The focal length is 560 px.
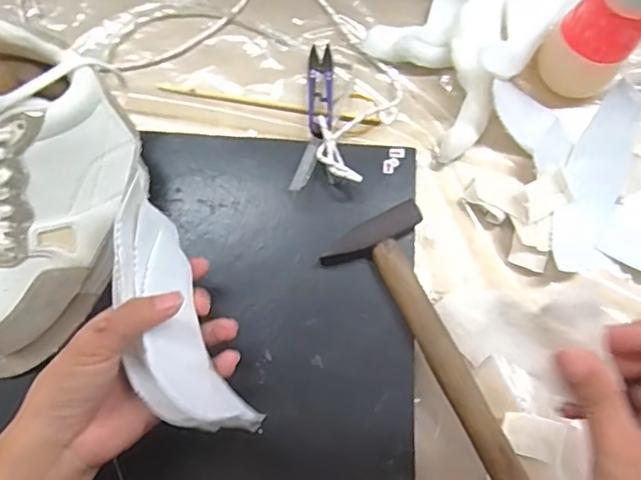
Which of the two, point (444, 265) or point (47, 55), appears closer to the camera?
point (47, 55)

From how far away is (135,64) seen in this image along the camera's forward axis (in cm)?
47.7

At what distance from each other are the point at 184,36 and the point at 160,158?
0.13m

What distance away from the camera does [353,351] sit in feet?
1.33

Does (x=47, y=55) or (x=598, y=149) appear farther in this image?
(x=598, y=149)

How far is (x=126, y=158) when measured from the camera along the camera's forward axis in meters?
0.38

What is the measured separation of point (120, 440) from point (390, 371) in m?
0.19

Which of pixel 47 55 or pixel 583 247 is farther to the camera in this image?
pixel 583 247

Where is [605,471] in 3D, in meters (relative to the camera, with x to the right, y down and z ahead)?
(0.128, 0.104, 0.249)

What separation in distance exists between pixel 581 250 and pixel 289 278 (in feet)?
0.78

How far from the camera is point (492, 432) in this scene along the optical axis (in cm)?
38.6

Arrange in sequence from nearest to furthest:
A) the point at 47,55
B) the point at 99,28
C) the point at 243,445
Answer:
the point at 47,55
the point at 243,445
the point at 99,28

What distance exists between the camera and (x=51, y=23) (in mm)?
490

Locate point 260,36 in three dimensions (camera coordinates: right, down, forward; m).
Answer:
(-0.053, -0.180, 0.497)

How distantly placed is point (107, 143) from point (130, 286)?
10.0cm

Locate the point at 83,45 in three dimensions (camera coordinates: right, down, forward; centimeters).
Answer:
(-20.1, -16.5, 47.6)

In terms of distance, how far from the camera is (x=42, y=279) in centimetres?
37.0

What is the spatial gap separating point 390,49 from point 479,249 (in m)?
0.18

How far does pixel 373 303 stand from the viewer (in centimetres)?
40.9

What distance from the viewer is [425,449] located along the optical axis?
414 mm

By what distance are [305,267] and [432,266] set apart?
106 millimetres

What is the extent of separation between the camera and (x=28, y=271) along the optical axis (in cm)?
36.6

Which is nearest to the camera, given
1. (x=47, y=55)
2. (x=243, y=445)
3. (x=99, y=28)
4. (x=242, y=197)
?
(x=47, y=55)
